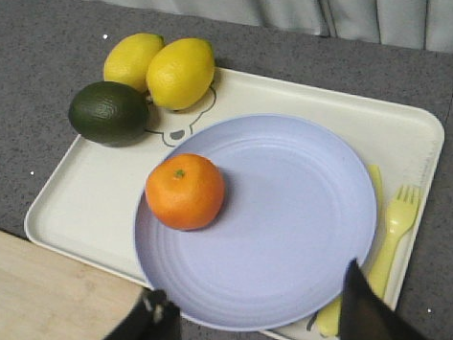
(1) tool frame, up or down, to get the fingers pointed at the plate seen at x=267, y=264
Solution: It's down in the gripper's frame.
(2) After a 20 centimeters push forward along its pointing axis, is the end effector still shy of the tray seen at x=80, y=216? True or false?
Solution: True
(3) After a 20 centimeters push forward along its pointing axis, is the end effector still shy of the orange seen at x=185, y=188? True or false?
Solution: True
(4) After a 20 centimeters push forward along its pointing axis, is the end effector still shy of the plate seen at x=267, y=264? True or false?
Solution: True
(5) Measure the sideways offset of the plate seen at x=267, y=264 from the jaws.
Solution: Something like 1.4 centimeters right.
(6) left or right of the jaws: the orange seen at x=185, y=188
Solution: From what I can see, left.
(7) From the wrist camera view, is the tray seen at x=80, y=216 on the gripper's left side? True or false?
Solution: True
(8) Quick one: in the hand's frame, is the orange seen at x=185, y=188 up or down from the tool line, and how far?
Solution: You'd move 7.0 centimeters down.
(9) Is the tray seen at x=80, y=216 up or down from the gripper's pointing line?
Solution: The gripper should go down.
